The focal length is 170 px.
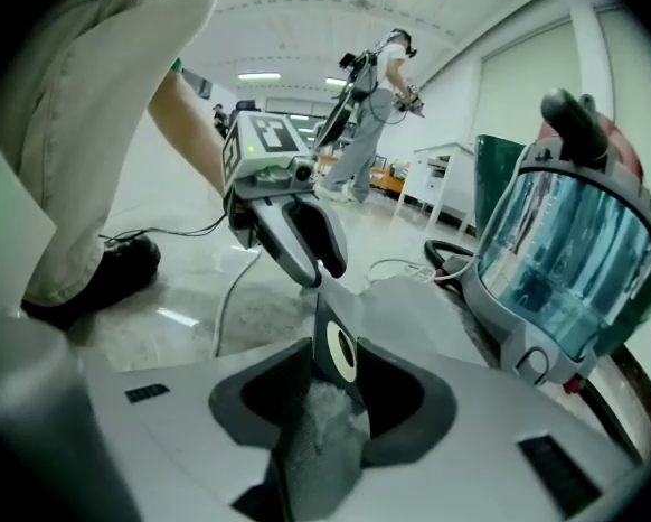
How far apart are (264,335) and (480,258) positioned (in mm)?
455

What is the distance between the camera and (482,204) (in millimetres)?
629

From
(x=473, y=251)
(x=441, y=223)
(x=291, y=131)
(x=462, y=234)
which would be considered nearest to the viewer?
(x=291, y=131)

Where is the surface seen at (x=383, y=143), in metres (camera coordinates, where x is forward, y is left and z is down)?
(4.193, -1.660, -3.453)

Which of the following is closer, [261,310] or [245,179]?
[245,179]

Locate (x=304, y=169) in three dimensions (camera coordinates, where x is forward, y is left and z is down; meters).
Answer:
(0.177, 0.024, -0.103)

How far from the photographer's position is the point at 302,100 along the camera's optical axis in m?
4.290

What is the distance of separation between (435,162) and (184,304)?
1.793 metres

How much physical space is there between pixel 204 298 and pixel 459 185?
1873mm

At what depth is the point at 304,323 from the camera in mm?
235

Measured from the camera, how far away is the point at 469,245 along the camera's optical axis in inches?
34.99

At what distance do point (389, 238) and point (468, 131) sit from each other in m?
2.323

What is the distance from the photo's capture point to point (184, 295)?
23.0 cm

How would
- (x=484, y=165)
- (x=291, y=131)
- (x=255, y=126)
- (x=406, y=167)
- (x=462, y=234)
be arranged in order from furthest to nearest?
(x=406, y=167), (x=462, y=234), (x=484, y=165), (x=291, y=131), (x=255, y=126)

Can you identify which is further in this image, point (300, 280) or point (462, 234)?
point (462, 234)

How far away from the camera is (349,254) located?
0.450 meters

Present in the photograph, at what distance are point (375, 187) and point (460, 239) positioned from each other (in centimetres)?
276.7

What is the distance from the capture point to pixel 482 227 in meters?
0.657

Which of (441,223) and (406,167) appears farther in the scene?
(406,167)

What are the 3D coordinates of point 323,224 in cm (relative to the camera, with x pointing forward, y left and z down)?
(19.2, 0.2, -4.2)

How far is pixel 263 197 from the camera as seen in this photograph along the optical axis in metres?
0.159

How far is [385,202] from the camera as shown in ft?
5.961

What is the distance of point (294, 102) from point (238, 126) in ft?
21.914
